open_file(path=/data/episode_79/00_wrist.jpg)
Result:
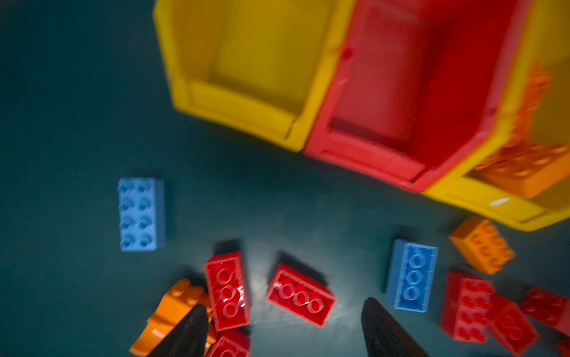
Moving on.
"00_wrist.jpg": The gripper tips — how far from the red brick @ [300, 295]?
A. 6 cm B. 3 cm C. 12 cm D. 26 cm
C
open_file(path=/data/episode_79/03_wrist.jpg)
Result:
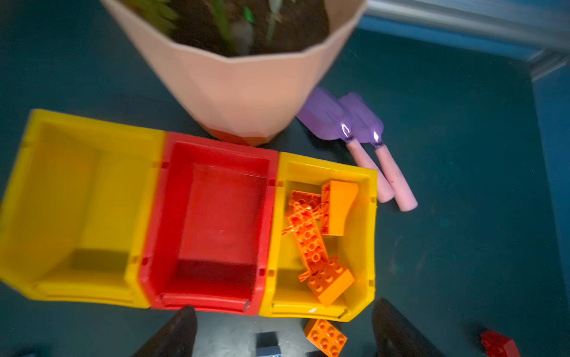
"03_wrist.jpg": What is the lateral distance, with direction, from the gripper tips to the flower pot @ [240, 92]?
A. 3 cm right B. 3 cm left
B
